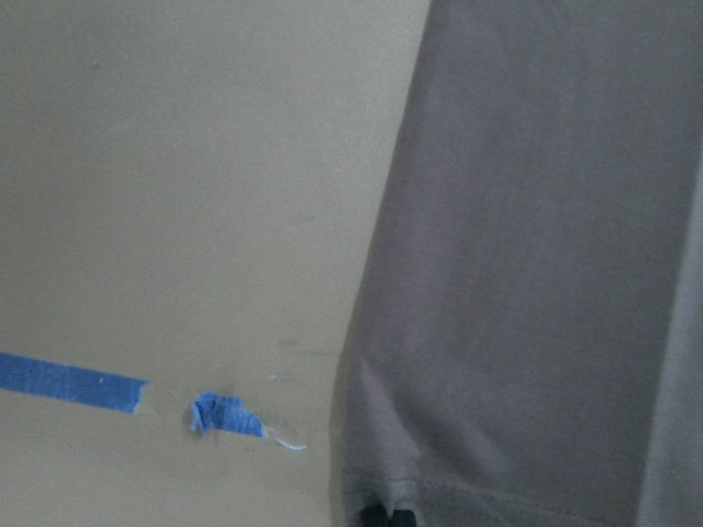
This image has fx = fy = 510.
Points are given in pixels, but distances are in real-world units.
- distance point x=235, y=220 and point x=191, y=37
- 6.0 centimetres
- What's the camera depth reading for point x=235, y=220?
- 16.0 centimetres
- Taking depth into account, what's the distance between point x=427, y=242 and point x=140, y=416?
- 10.4 centimetres
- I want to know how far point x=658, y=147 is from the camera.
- 18.1 centimetres
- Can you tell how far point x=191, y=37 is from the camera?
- 16.2 centimetres
